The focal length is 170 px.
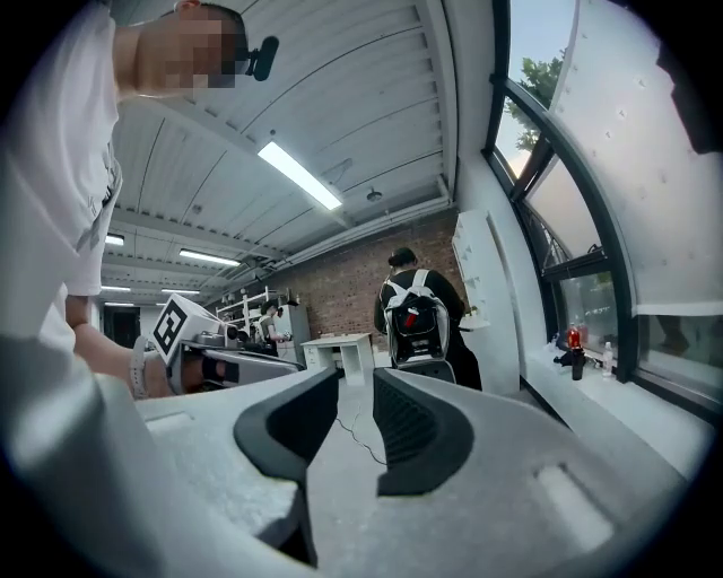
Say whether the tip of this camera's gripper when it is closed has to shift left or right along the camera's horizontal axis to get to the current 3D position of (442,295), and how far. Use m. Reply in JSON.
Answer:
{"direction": "right", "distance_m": 0.500}

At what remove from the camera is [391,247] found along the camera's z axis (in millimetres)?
2947

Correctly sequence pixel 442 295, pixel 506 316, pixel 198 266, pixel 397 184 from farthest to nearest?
pixel 198 266, pixel 397 184, pixel 506 316, pixel 442 295

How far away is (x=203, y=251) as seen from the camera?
2879 mm

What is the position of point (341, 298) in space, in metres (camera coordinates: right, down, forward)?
(-0.313, 0.233, 3.309)

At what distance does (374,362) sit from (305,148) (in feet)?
10.693

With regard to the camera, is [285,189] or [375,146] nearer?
[375,146]

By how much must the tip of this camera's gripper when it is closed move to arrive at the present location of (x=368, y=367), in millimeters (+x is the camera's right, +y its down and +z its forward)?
(187, 1271, 2539)

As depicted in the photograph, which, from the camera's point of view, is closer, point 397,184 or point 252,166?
point 252,166

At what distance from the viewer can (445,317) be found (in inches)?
31.54

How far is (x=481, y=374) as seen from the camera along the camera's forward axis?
1.320m

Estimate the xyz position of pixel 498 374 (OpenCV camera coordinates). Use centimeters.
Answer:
(133.7, 83.3, 125.0)

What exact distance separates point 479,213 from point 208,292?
6.476 meters

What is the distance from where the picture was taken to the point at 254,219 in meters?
2.506

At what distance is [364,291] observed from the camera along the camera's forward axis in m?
3.117

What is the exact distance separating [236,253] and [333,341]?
2969 mm

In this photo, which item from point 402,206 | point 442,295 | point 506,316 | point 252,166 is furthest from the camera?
point 402,206

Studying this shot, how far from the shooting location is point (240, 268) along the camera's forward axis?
3813mm

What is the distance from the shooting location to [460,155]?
153.9 cm

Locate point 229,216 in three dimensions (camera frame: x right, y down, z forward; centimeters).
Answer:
(-202.8, -112.0, 223.7)

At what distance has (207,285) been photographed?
4.123 m

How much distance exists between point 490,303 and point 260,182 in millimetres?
2918

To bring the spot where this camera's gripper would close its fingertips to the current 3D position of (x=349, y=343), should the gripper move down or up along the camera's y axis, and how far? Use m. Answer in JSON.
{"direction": "down", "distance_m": 0.825}

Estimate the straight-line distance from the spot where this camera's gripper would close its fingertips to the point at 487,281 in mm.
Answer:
1766

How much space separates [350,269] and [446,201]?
202.8cm

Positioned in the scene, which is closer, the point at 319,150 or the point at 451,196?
the point at 319,150

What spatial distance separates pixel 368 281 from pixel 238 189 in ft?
8.125
